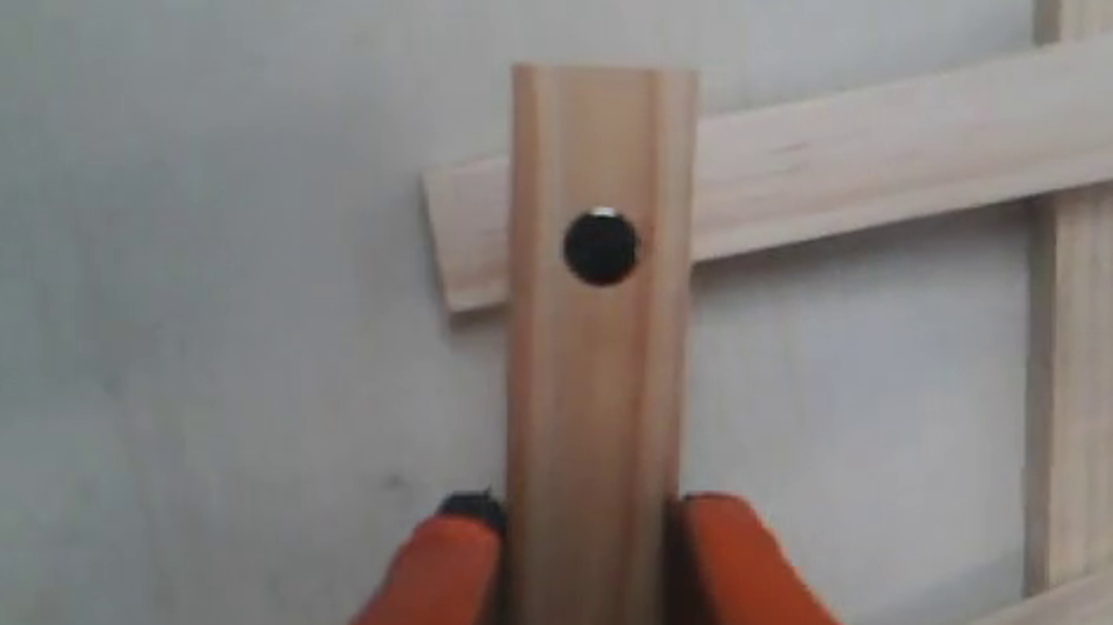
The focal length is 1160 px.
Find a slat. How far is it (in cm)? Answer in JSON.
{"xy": [600, 133], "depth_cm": 10.3}
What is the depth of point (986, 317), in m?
0.162
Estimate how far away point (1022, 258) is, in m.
0.162
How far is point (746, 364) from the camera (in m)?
0.155
